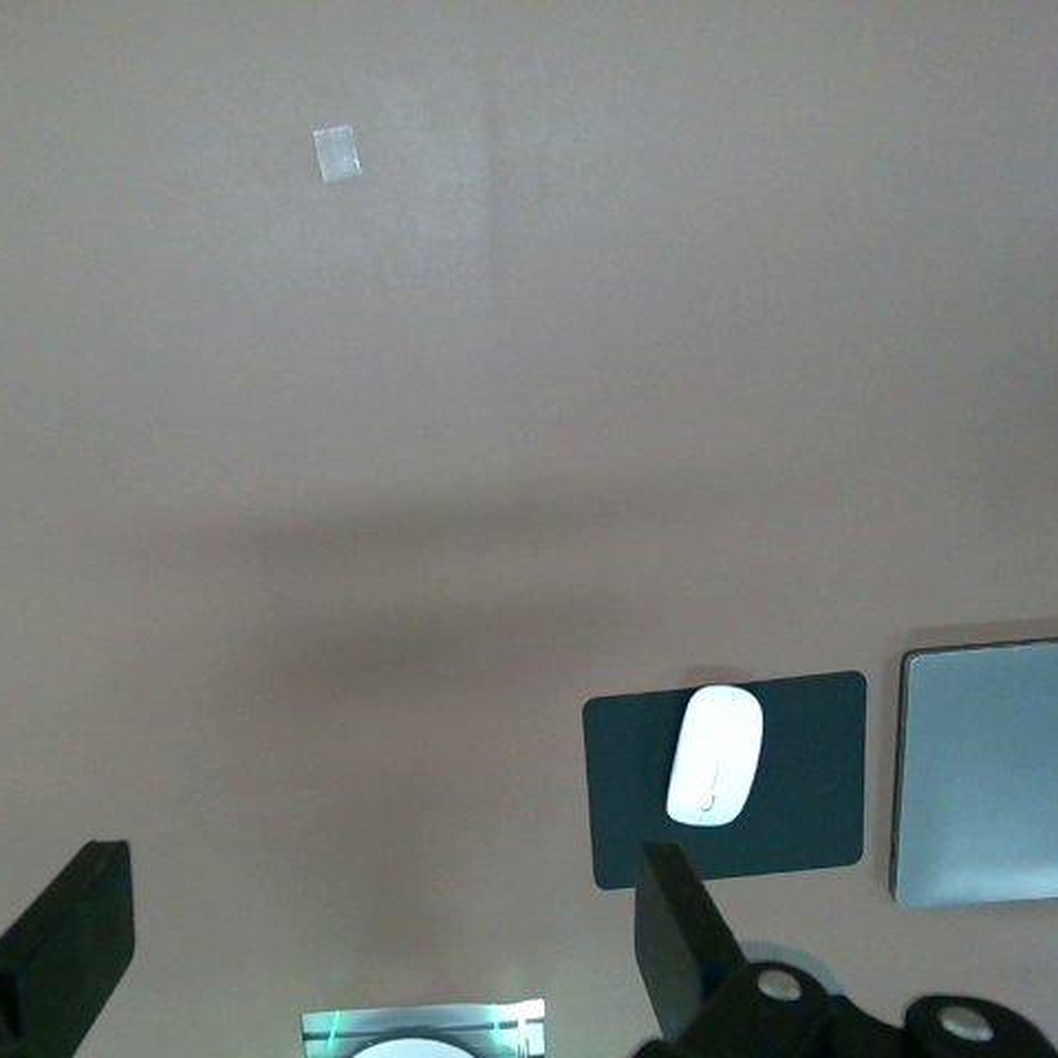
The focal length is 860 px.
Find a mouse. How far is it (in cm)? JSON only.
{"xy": [724, 726], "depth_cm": 61.1}
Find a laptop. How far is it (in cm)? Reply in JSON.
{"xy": [1017, 737], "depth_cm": 62.6}
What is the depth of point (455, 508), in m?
0.582
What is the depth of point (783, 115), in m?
0.520
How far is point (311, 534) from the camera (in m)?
0.585
